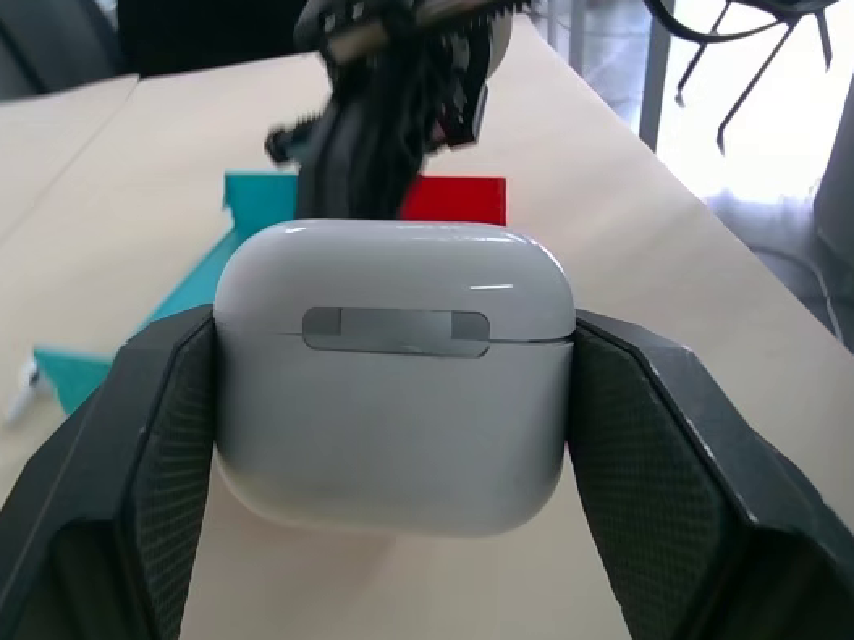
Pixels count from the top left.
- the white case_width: 0.049 m
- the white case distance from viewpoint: 0.087 m
